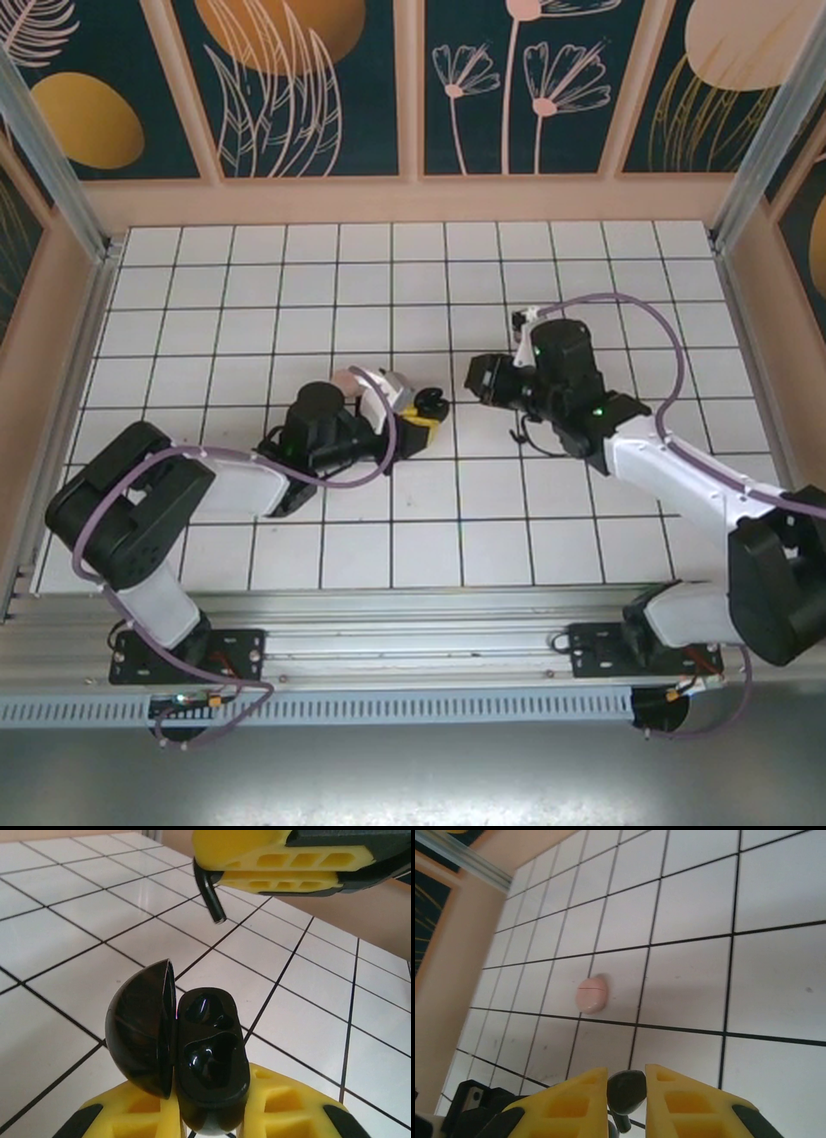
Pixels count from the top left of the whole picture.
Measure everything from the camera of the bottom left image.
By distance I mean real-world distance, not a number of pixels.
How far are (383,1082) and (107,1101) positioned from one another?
0.956ft

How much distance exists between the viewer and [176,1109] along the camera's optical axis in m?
0.062

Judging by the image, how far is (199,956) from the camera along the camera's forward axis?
33.2cm

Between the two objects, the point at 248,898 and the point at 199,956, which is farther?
the point at 248,898

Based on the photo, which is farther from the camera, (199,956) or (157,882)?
(157,882)

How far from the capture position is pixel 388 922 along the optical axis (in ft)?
1.769

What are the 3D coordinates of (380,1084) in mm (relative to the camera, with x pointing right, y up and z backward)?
(177, -100, -254)

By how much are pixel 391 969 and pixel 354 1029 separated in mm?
225

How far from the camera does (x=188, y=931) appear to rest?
14.55 inches

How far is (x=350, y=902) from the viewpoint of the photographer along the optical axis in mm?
553

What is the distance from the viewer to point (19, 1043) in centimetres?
19.2

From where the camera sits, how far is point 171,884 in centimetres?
47.2

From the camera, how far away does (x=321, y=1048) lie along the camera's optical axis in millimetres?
269

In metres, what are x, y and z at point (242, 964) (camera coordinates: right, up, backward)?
(0.052, 0.027, -0.344)

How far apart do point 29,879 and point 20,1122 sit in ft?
1.129

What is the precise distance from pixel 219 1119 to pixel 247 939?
35.3 centimetres

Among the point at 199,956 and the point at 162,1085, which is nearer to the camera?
the point at 162,1085
